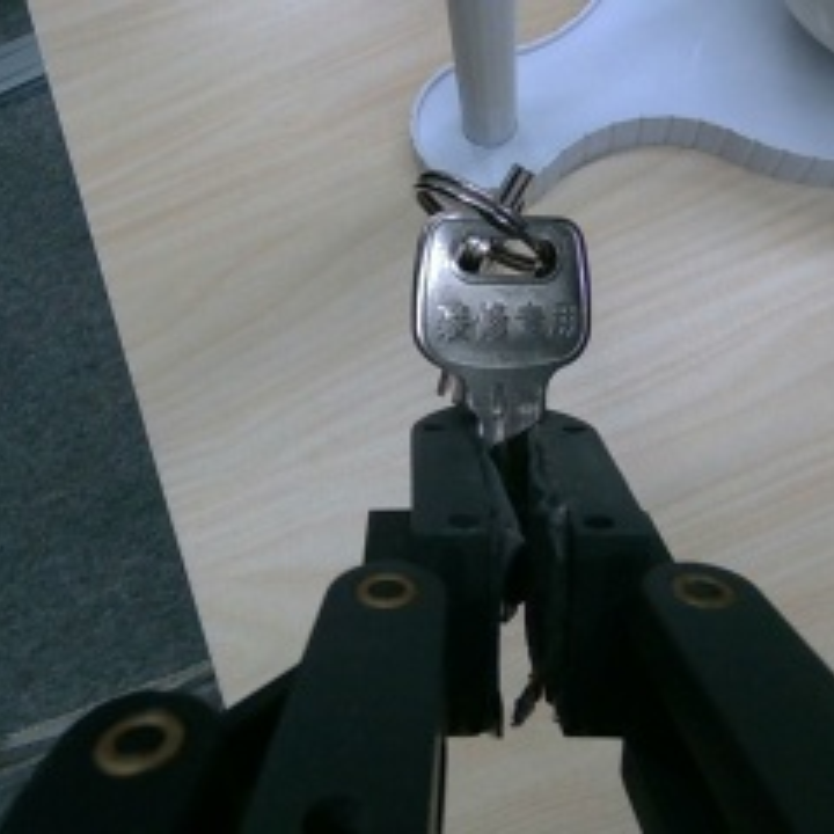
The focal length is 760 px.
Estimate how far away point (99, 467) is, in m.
0.950
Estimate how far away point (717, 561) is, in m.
0.243
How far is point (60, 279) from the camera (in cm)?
102.6
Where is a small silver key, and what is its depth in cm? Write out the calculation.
Position in the image: (502, 321)
Edges: (502, 234), (502, 439)
Apparent size = 439 − 234 = 205 px
Real size ≈ 3.3 cm
Depth = focal length × real size / apparent size = 760 × 3.3 / 205 = 12.2 cm
